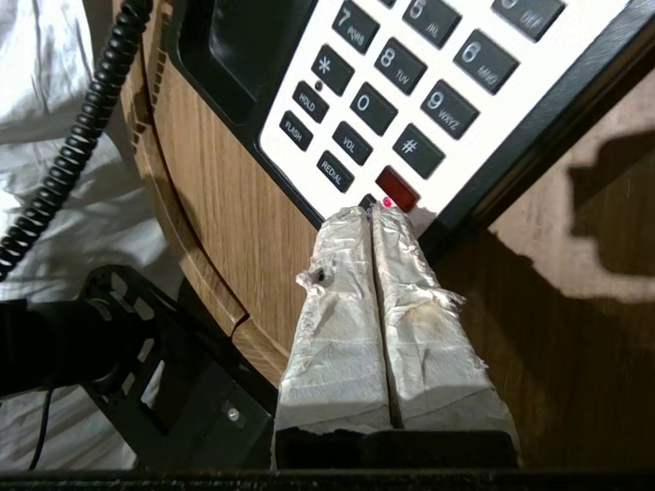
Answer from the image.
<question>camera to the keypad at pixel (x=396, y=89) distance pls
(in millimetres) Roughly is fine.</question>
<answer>The keypad at pixel (x=396, y=89) sits about 132 millimetres away.</answer>
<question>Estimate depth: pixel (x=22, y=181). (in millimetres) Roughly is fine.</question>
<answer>Approximately 410 millimetres.</answer>
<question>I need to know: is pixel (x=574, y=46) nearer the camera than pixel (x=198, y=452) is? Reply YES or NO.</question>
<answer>YES</answer>
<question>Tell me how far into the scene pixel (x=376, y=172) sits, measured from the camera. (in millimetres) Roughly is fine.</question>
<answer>145 millimetres or so.</answer>
